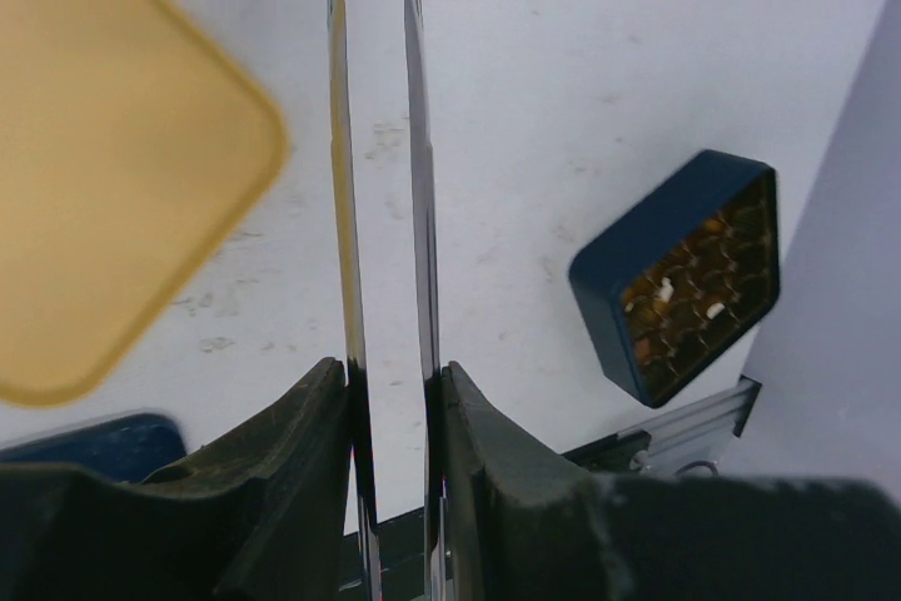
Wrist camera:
the yellow tray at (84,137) left/right of gripper - Left
fingertip-to-compartmented box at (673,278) lateral offset - Right by 24cm
forward gap from the gripper tips along the gripper's pointing direction to the compartmented box - 25cm
